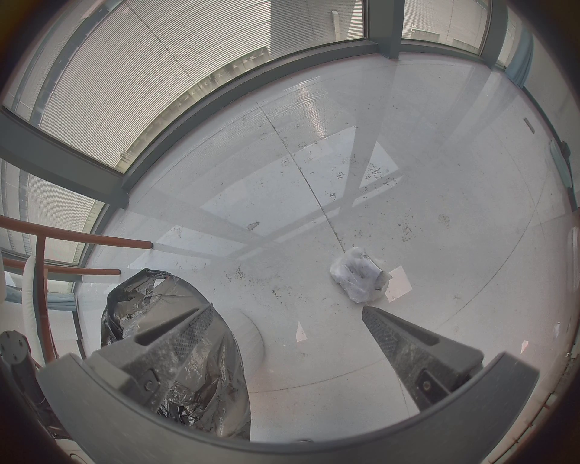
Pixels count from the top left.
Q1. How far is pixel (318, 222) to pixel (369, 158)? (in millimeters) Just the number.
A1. 204

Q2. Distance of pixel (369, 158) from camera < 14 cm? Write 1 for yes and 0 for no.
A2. 0

